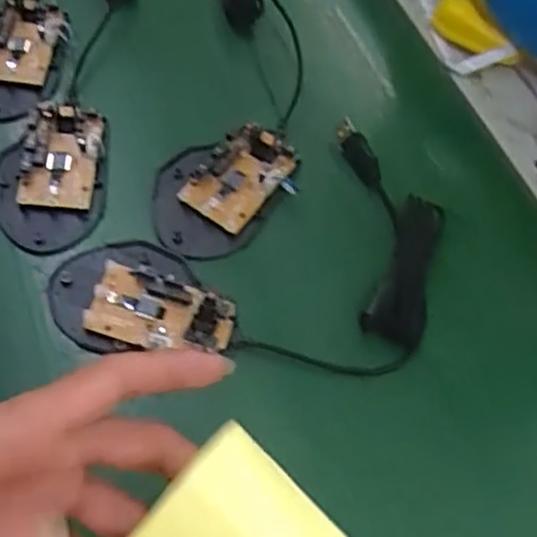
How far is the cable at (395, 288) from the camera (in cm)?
42.8
